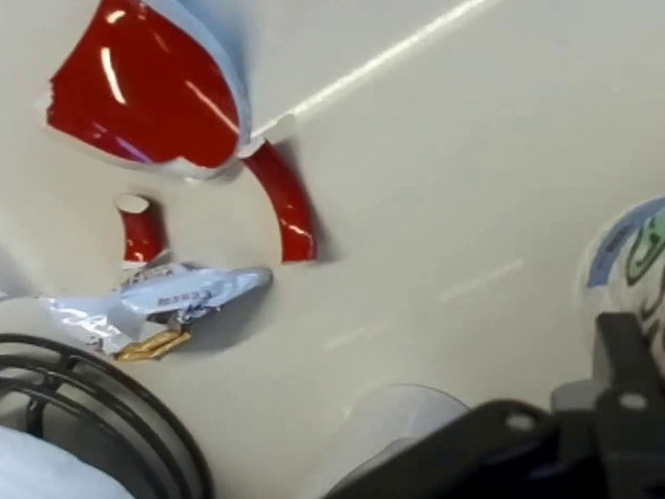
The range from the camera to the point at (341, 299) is 14.5 inches.
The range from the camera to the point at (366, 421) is 14.4 inches.
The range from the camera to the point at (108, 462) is 17.0 inches.
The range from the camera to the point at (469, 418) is 4.7 inches.
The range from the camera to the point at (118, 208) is 15.0 inches.
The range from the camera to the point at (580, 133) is 11.4 inches.
